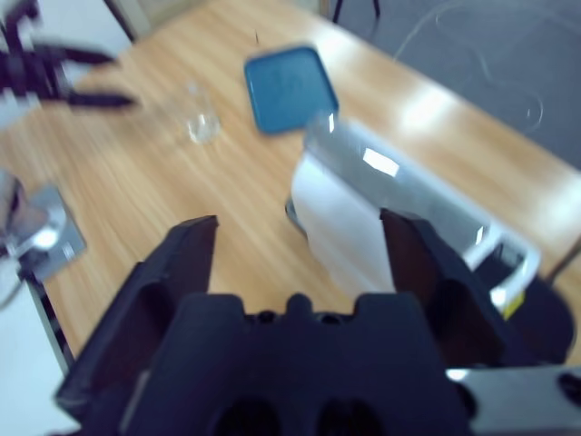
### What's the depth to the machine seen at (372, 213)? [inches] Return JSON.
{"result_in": 8.4}

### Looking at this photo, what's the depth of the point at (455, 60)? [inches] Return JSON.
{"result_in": 61.4}

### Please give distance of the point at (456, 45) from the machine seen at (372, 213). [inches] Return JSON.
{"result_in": 78.3}

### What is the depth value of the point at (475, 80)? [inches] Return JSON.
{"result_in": 58.6}

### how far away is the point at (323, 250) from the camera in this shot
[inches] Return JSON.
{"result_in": 12.8}

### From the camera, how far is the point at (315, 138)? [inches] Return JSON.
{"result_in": 9.3}

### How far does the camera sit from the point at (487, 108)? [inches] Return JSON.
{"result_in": 55.4}

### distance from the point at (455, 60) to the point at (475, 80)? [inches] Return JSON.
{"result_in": 7.4}

